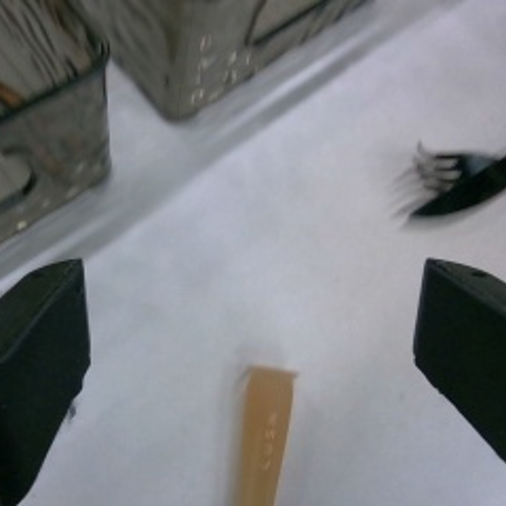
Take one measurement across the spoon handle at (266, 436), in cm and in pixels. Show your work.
True size ~ 1.8 cm
Edge pixels: (240, 434), (287, 439)
Apparent size = sqrt((287 - 240)**2 + (439 - 434)**2) = 47 px
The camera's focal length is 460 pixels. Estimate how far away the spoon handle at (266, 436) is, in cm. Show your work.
Distance = focal length * true size / apparent size = 460 * 1.8 / 47 = 17.6 cm
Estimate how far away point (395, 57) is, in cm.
24.6
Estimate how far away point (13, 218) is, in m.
0.171
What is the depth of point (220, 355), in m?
0.188
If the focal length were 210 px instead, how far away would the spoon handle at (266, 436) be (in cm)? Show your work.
Distance = focal length * true size / apparent size = 210 * 1.8 / 47 = 8.0 cm
